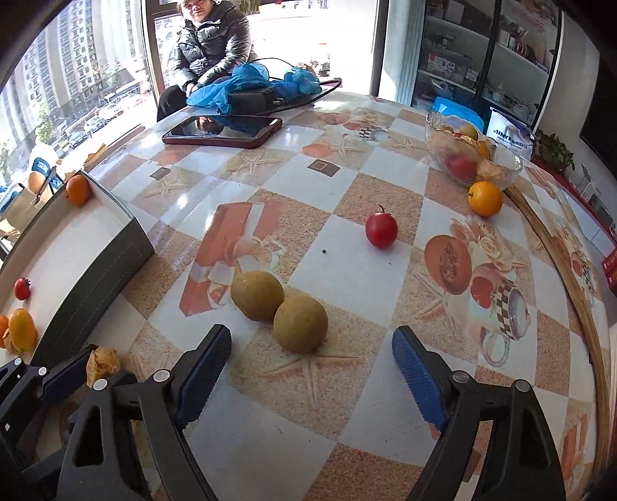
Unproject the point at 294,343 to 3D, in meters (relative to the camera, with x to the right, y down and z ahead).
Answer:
(-0.007, 0.035, 0.102)

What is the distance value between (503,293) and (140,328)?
0.250 meters

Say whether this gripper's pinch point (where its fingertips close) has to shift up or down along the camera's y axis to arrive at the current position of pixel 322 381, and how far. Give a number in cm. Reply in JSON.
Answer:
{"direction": "down", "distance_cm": 2.1}

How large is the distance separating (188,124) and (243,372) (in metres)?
0.330

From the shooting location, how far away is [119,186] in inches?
7.87

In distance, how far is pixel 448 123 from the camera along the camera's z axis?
0.220 meters

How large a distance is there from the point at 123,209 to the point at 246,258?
0.105m

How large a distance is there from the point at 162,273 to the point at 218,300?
0.161ft

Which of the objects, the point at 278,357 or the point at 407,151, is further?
the point at 407,151

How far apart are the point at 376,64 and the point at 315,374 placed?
143.9 cm

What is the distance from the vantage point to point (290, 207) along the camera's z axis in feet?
0.566

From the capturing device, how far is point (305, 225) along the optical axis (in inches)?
6.42

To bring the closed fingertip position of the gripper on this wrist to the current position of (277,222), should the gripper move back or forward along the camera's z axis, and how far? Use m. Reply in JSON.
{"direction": "forward", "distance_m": 0.035}

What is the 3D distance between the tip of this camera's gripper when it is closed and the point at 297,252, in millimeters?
49

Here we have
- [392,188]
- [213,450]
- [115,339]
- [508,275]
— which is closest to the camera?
[213,450]

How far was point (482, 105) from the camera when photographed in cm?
98.1

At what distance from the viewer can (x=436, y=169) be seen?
0.724ft

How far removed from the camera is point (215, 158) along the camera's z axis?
219mm

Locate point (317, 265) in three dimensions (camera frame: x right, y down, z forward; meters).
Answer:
(0.004, 0.001, 0.145)

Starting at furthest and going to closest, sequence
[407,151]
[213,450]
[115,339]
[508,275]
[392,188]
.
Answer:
[407,151] > [392,188] > [508,275] > [115,339] > [213,450]

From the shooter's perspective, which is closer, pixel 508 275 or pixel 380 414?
pixel 380 414

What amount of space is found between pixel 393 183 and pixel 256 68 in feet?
0.935

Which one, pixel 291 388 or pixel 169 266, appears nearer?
pixel 291 388

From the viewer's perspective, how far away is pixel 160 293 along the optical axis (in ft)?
0.424

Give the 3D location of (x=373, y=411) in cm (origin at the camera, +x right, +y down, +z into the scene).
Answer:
(3.0, 7.2, 9.7)

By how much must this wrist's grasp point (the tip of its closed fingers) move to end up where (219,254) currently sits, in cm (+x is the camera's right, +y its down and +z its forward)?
(-6.0, -4.3, 1.8)

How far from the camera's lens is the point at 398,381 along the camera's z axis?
106 mm
